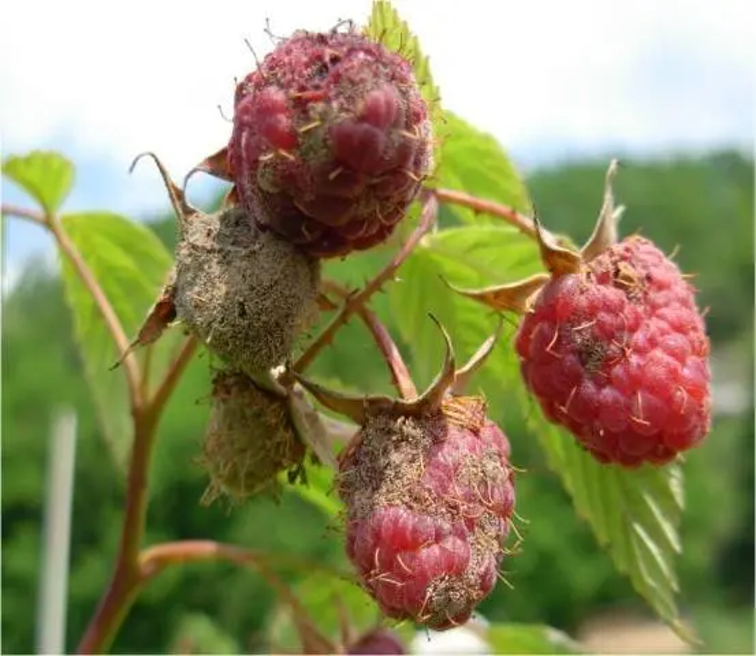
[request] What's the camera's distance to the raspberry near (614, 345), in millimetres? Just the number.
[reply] 169
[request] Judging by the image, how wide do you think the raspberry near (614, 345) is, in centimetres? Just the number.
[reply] 1.8
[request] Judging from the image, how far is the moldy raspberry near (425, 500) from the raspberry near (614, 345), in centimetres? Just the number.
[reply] 2.8
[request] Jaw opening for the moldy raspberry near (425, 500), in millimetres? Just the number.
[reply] 15
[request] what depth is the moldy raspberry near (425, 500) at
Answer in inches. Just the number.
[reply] 6.0
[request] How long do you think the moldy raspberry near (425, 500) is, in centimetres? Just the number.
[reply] 2.6
